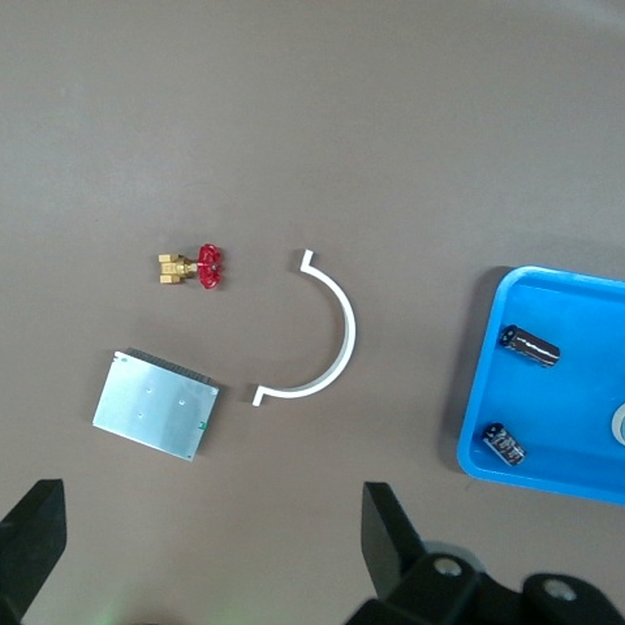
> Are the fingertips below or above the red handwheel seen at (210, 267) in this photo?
below
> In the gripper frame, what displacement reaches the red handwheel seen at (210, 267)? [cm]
left: 3.0 centimeters, up: 8.3 centimeters, forward: 42.1 centimeters
